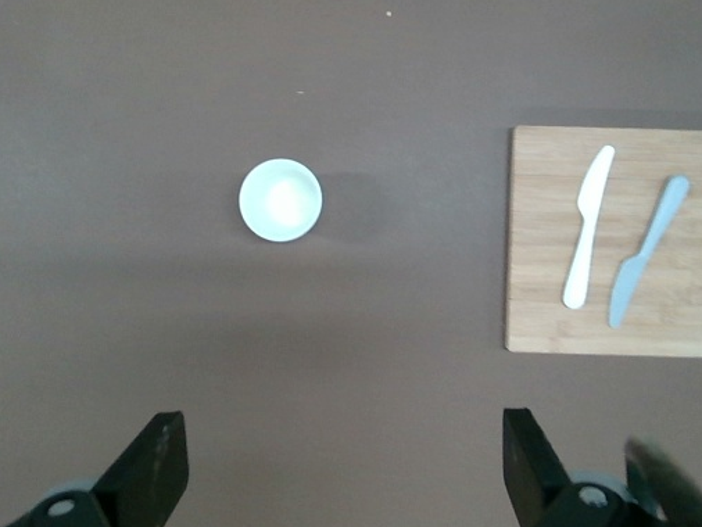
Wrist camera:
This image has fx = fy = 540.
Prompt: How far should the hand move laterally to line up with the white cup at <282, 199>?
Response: 0.081 m to the left, roughly.

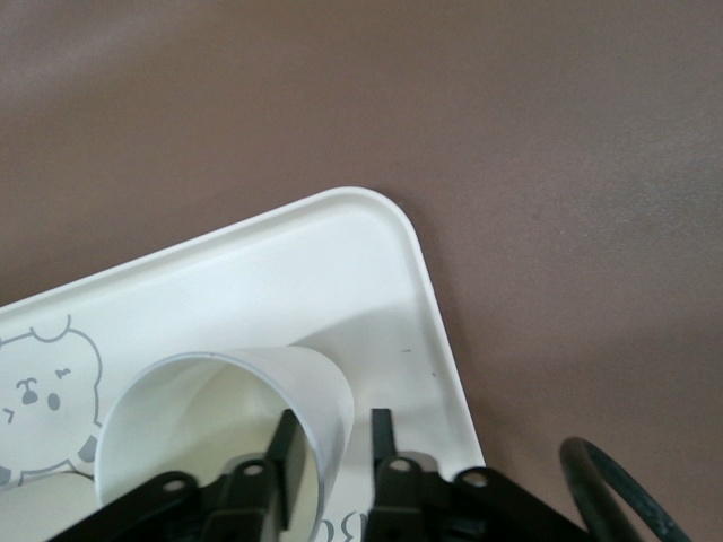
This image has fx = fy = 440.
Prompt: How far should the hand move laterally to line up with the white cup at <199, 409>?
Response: 0.058 m to the left, roughly.

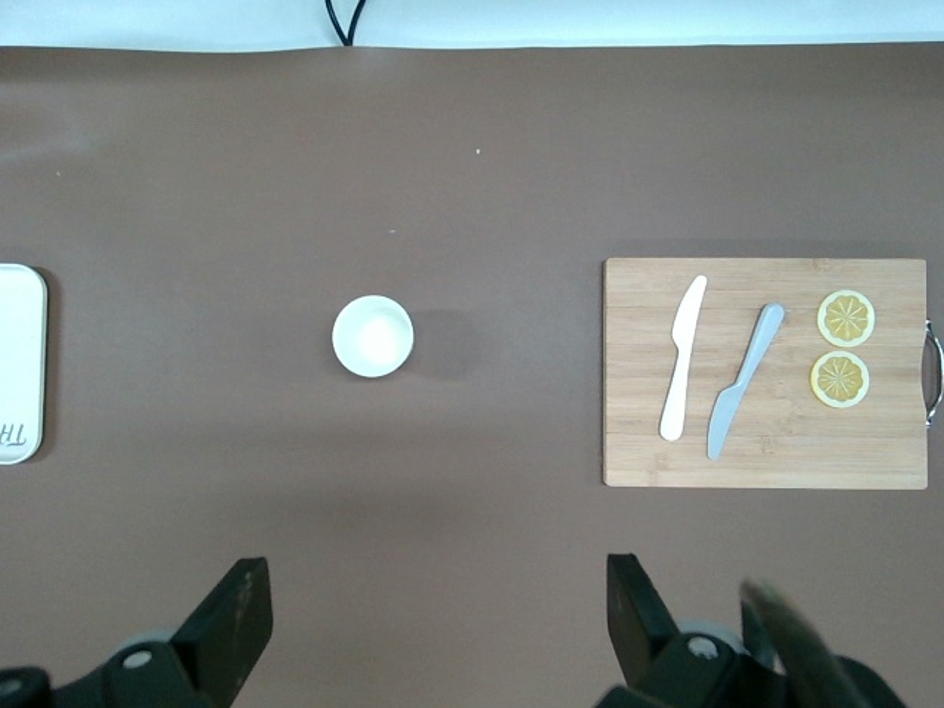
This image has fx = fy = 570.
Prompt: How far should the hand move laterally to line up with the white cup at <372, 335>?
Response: 0.087 m to the left, roughly.

